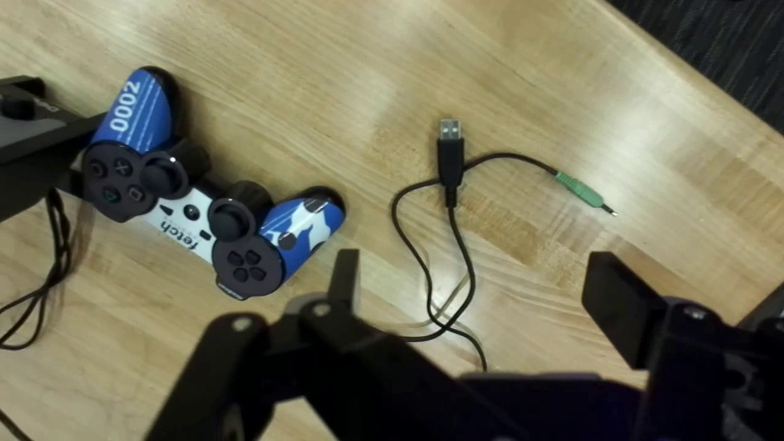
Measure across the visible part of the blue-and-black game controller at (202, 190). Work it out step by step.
Actual size ≈ 14.1 cm
Opposite edges: (103, 120), (304, 262)
Size in pixels = √((304 - 103)² + (262 - 120)²) = 246 px
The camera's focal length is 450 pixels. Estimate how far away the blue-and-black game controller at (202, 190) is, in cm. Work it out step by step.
Depth = focal length · actual size / size in pixels = 450 · 14.1 / 246 = 25.8 cm
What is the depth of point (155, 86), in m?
0.264
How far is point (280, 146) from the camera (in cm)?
29.7
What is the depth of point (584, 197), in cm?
28.6
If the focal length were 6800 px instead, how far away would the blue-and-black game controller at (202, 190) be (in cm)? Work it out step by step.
Depth = focal length · actual size / size in pixels = 6800 · 14.1 / 246 = 389.8 cm
